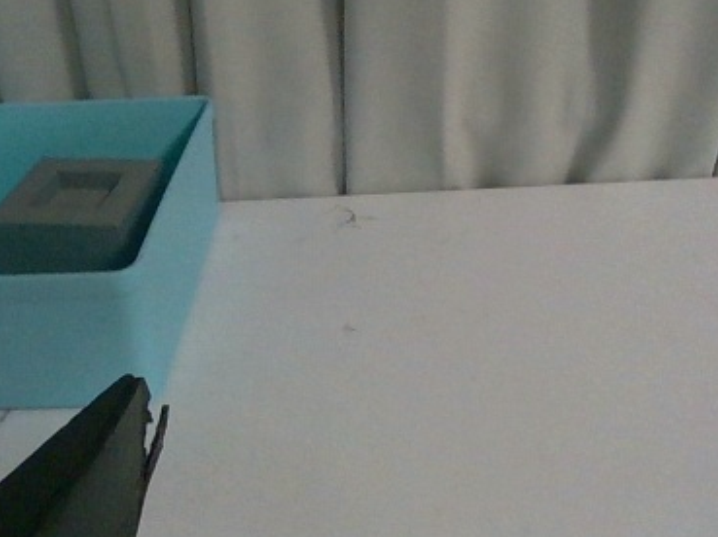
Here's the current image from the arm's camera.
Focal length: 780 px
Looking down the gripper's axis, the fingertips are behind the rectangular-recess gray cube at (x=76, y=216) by 34.5cm.
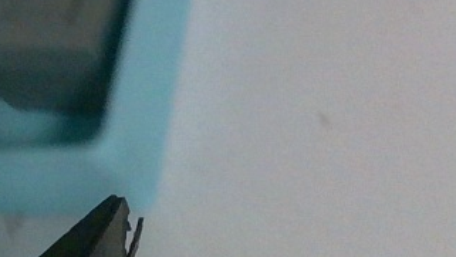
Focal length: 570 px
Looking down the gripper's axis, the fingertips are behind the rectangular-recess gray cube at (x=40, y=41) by 23.8cm.
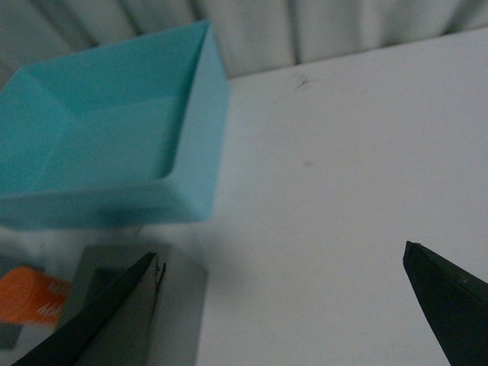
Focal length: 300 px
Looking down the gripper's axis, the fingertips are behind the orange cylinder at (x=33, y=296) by 10.4cm.
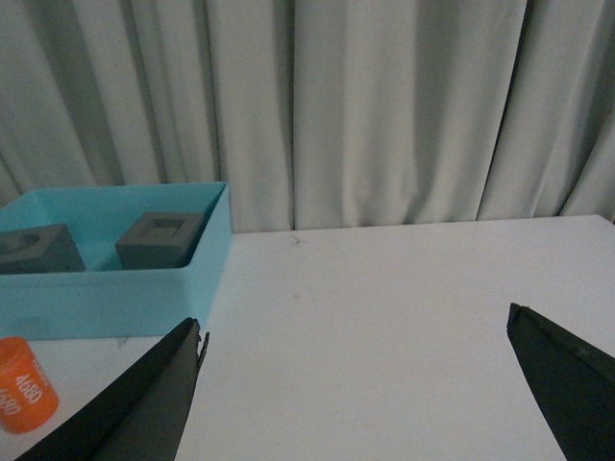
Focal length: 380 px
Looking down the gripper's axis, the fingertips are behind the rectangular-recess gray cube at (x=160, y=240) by 34.8cm.
